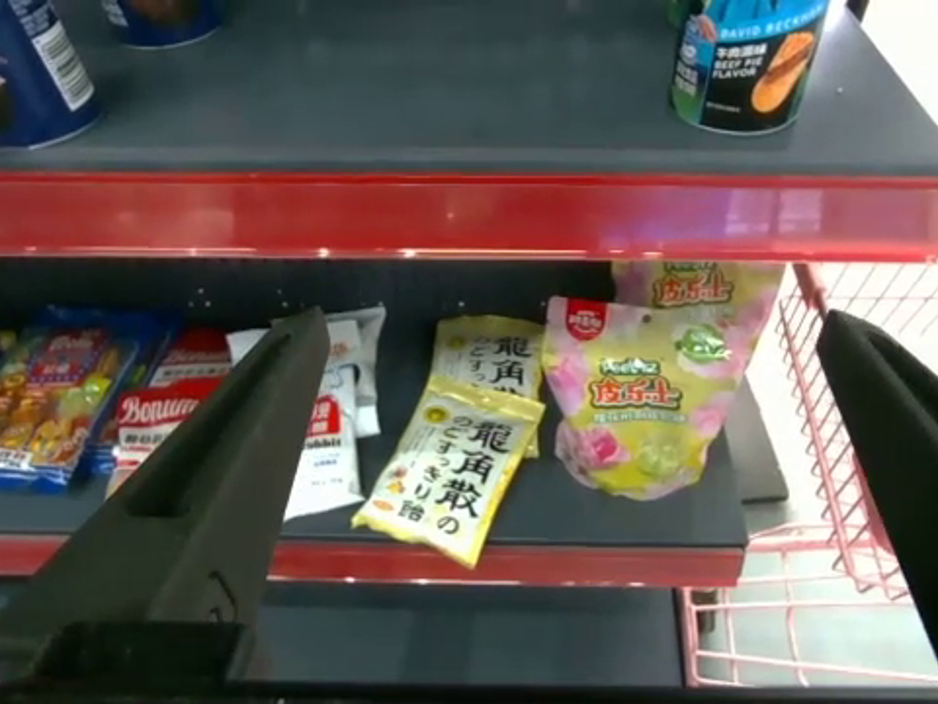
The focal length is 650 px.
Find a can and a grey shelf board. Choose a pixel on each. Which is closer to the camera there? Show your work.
Can: pixel (751, 38), depth ≈ 28.2 cm
Grey shelf board: pixel (387, 87), depth ≈ 35.2 cm
Comparison: 28.2 < 35.2
Closer: can
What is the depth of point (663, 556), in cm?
62.1
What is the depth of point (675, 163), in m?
0.298
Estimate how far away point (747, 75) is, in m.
0.293
